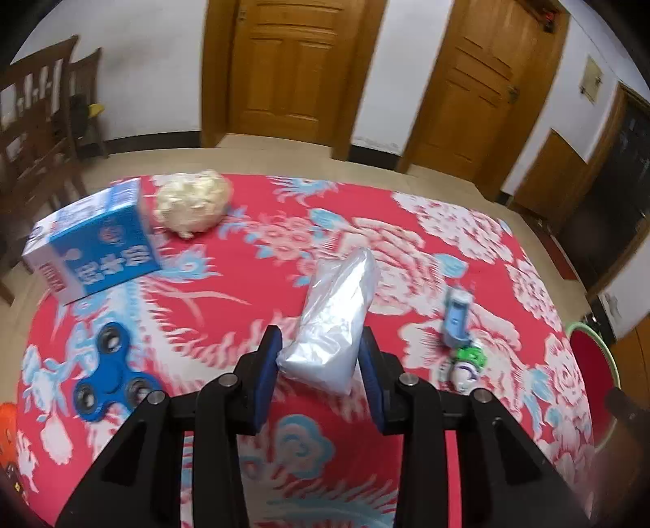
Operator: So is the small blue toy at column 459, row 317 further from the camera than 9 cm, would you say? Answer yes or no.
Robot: yes
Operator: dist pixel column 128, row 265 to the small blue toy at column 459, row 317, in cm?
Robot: I get 25.7 cm.
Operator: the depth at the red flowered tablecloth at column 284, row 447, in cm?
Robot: Its depth is about 10.9 cm.
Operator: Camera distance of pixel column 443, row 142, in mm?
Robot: Roughly 1599 mm from the viewpoint.
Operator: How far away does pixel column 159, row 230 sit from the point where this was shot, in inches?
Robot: About 7.4 in.
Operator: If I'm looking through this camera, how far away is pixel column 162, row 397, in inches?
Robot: The depth is 2.4 in.
